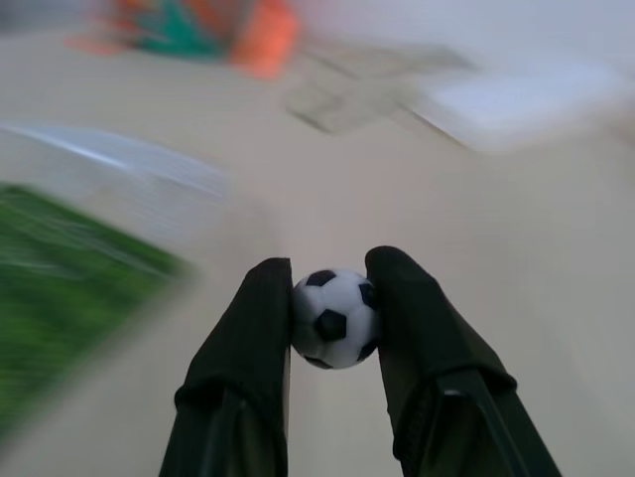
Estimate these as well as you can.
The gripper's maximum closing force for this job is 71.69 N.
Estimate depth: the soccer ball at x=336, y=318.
About 3.0 inches
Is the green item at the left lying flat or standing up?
It is lying flat.
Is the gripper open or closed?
Closed on an object
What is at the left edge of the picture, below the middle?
A flat green rectangular object
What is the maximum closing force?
The maximum closing force is 71.69 N.
